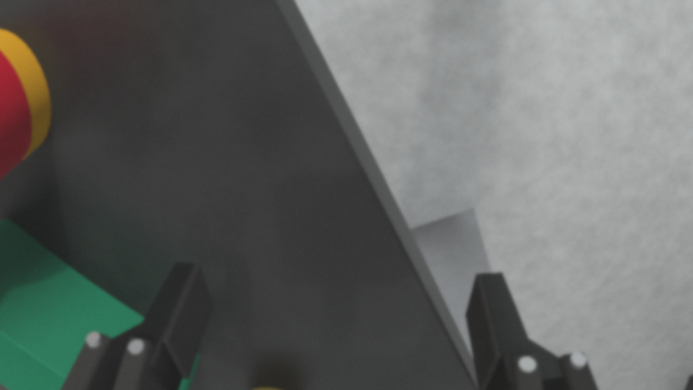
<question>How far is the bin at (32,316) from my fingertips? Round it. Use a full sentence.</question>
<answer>Measured at the fingertips, my distance to the bin at (32,316) is 19 centimeters.</answer>
